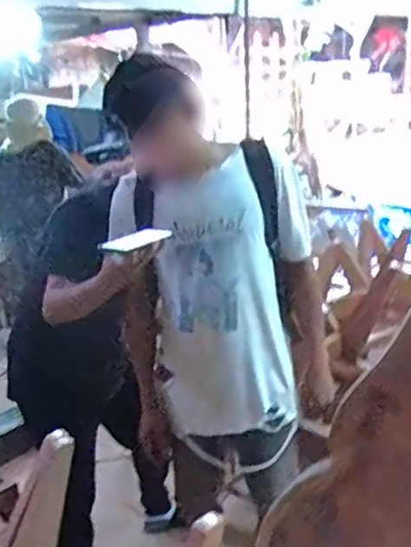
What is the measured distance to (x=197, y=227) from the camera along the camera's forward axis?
55.79 inches

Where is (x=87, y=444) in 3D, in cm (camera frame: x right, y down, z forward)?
(-36.3, 52.6, 188.3)

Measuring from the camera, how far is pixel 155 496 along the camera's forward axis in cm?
212.0

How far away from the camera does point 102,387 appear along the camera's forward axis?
1841 mm

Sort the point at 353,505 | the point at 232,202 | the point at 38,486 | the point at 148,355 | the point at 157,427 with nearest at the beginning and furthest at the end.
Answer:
the point at 353,505 → the point at 38,486 → the point at 232,202 → the point at 157,427 → the point at 148,355

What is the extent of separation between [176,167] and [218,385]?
0.521 m

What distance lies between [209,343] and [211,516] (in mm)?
539

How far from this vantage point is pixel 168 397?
5.011 feet

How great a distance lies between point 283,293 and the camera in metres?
1.464

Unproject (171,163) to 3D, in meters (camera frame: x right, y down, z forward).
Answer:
(-0.078, -0.249, 1.430)

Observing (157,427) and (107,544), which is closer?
(157,427)

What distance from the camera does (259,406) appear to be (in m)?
1.448

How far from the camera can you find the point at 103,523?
7.598ft

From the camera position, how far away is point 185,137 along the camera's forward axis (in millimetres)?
1419

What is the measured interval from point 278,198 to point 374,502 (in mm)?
1098

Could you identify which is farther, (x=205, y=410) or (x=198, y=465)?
(x=198, y=465)

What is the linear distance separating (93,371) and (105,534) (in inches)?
31.36

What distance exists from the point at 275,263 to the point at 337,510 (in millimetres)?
1104

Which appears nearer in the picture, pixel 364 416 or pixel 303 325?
pixel 364 416

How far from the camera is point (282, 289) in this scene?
4.778 ft

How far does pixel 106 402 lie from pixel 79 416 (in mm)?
125

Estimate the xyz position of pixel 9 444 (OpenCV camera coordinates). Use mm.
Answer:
(-828, 723, 2573)

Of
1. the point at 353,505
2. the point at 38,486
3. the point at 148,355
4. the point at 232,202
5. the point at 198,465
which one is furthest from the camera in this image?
the point at 198,465
